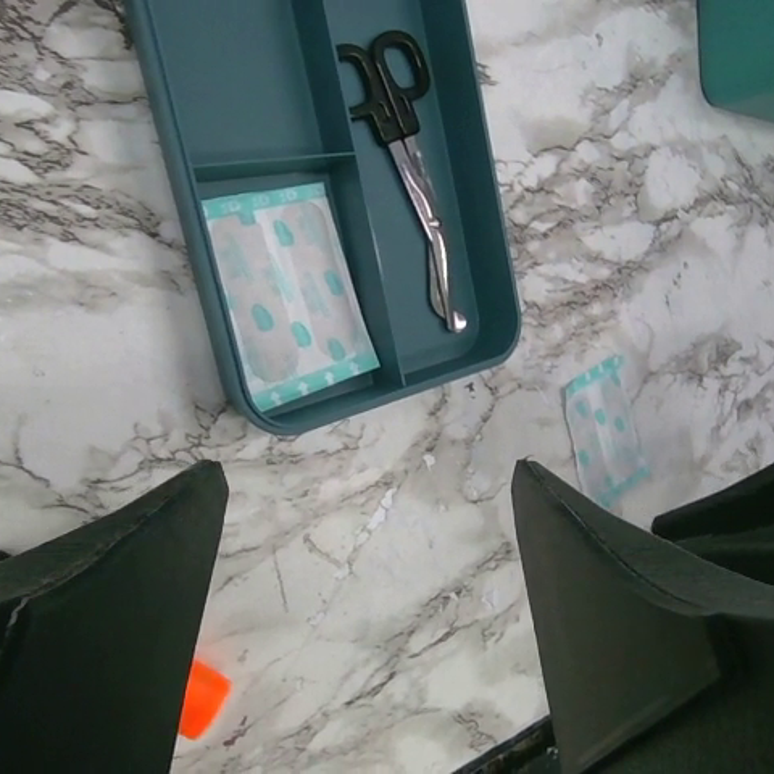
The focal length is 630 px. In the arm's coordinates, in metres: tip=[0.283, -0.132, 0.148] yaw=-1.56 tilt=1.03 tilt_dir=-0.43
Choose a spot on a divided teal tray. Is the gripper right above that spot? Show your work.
Divided teal tray: at (253, 92)
Going straight down, the gripper lands at: (192, 445)
Error right in the image ≈ 0.023 m
Error up in the image ≈ 0.151 m
Image right, in the arm's axes = (cos(yaw), sin(yaw)) = (cos(-1.56), sin(-1.56)) = (0.011, -1.000)
Image up, in the arm's axes = (-sin(yaw), cos(yaw)) = (1.000, 0.011)
Move = error right * image right + error up * image up = 0.023 * (0.011, -1.000) + 0.151 * (1.000, 0.011) = (0.151, -0.021) m
Goal = tip + move = (0.283, -0.132) + (0.151, -0.021) = (0.434, -0.153) m
Length of the move = sqrt(0.151^2 + (-0.021)^2) = 0.152 m
Lined up (within 0.02 m)? 0.152 >= 0.02, so no
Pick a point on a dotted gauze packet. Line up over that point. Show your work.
Dotted gauze packet: at (597, 407)
Going straight down, the gripper lands at: (192, 445)
Error right in the image ≈ 0.259 m
Error up in the image ≈ 0.014 m
Image right, in the arm's axes = (cos(yaw), sin(yaw)) = (cos(-1.56), sin(-1.56)) = (0.011, -1.000)
Image up, in the arm's axes = (-sin(yaw), cos(yaw)) = (1.000, 0.011)
Move = error right * image right + error up * image up = 0.259 * (0.011, -1.000) + 0.014 * (1.000, 0.011) = (0.017, -0.259) m
Goal = tip + move = (0.283, -0.132) + (0.017, -0.259) = (0.300, -0.391) m
Length of the move = sqrt(0.017^2 + (-0.259)^2) = 0.260 m
Already lined up (within 0.02 m)? 0.260 >= 0.02, so no
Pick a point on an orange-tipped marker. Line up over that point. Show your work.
Orange-tipped marker: at (207, 692)
Going straight down, the gripper lands at: (192, 445)
Error right in the image ≈ 0.002 m
Error up in the image ≈ -0.098 m
Image right, in the arm's axes = (cos(yaw), sin(yaw)) = (cos(-1.56), sin(-1.56)) = (0.011, -1.000)
Image up, in the arm's axes = (-sin(yaw), cos(yaw)) = (1.000, 0.011)
Move = error right * image right + error up * image up = 0.002 * (0.011, -1.000) + (-0.098) * (1.000, 0.011) = (-0.098, -0.003) m
Goal = tip + move = (0.283, -0.132) + (-0.098, -0.003) = (0.185, -0.135) m
Length of the move = sqrt((-0.098)^2 + (-0.003)^2) = 0.098 m
Already lined up (within 0.02 m)? 0.098 >= 0.02, so no
